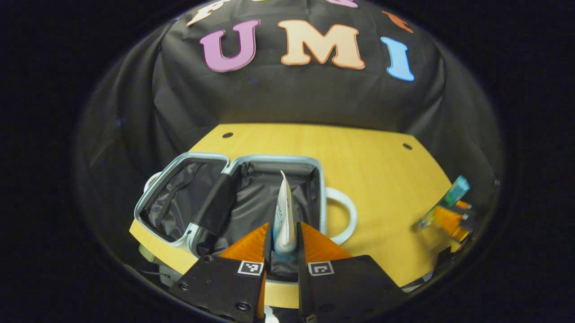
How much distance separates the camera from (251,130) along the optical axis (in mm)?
637

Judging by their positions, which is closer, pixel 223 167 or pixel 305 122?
pixel 223 167

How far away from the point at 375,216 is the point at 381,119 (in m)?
0.54

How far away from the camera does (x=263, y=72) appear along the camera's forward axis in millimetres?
471

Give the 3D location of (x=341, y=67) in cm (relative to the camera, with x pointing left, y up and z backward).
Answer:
(-21.7, 43.9, -41.8)

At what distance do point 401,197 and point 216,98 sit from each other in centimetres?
86.7

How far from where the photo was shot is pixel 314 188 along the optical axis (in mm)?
317

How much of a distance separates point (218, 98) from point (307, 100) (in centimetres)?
42.6

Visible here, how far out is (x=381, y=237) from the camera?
0.23m

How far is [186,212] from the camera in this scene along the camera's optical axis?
26.6cm

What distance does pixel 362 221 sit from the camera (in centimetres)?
26.7

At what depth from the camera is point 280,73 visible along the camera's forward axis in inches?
18.54

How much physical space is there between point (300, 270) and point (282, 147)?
47.7 centimetres

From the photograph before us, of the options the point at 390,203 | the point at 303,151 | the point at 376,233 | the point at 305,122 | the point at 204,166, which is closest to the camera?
the point at 376,233

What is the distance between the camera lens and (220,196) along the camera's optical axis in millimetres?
277

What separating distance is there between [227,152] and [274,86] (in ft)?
1.19

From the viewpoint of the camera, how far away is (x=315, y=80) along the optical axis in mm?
481

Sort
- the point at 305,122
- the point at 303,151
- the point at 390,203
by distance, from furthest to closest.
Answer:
the point at 305,122, the point at 303,151, the point at 390,203

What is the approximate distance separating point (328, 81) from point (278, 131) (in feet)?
1.08

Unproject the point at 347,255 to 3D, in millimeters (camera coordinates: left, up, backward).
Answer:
(-41, -70, -72)

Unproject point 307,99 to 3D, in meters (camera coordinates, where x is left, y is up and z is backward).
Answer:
(-0.086, 0.316, -0.553)

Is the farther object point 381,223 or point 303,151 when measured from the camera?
point 303,151

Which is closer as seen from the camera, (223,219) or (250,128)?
(223,219)
